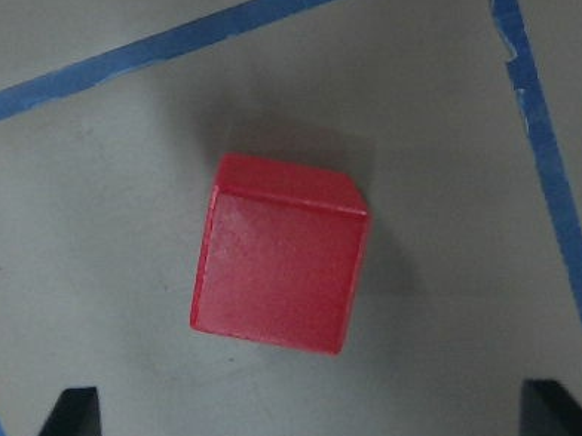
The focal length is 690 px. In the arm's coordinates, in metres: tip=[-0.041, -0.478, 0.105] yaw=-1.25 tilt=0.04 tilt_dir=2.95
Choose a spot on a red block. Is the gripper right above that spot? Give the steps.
Red block: at (285, 224)
Going straight down, the gripper lands at: (297, 313)
Offset right in the image ≈ -0.003 m
Offset up in the image ≈ 0.028 m
Image right, in the arm's axes = (cos(yaw), sin(yaw)) = (cos(-1.25), sin(-1.25)) = (0.315, -0.949)
Image up, in the arm's axes = (-sin(yaw), cos(yaw)) = (0.949, 0.315)
Move = offset right × image right + offset up × image up = -0.003 × (0.315, -0.949) + 0.028 × (0.949, 0.315) = (0.026, 0.012) m
Target = tip + move = (-0.041, -0.478) + (0.026, 0.012) = (-0.015, -0.466) m
Length of the move = √(0.026² + 0.012²) = 0.029 m
Lined up (within 0.02 m)? 0.029 ≥ 0.02, so no
